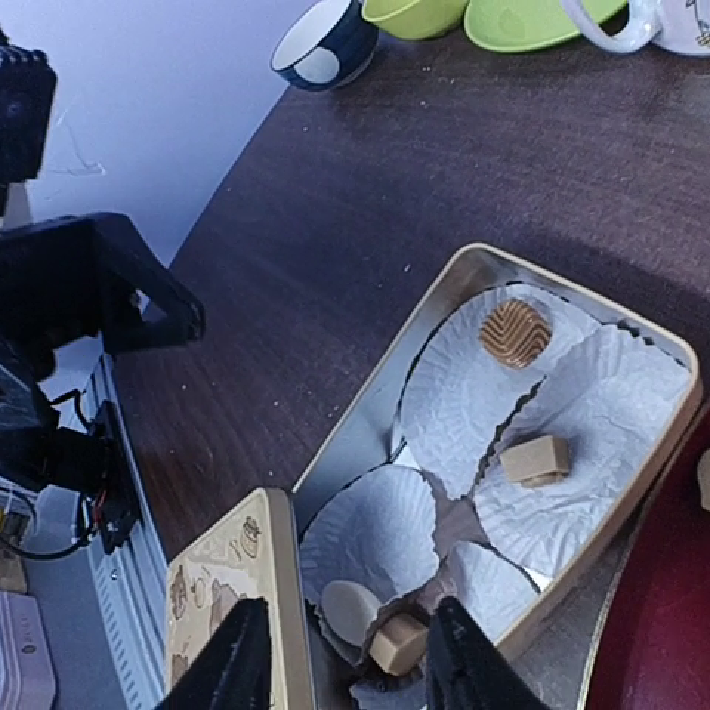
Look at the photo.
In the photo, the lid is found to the left of the gripper.
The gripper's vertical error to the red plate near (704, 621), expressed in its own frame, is 4.8 centimeters down.
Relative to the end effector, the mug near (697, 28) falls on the right.
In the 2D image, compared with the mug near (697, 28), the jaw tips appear lower.
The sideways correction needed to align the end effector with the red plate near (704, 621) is 12.4 centimeters to the right.
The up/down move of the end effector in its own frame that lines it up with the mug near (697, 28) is 16.8 centimeters up.
